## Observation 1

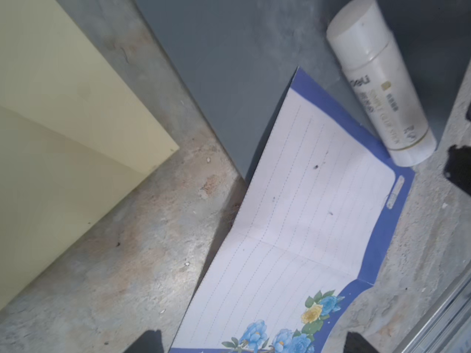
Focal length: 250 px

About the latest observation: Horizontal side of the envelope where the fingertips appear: right
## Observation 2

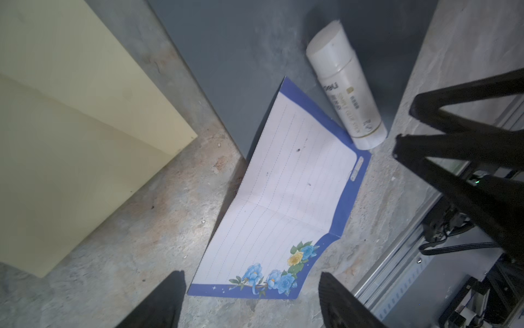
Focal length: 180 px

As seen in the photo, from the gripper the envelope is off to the left.
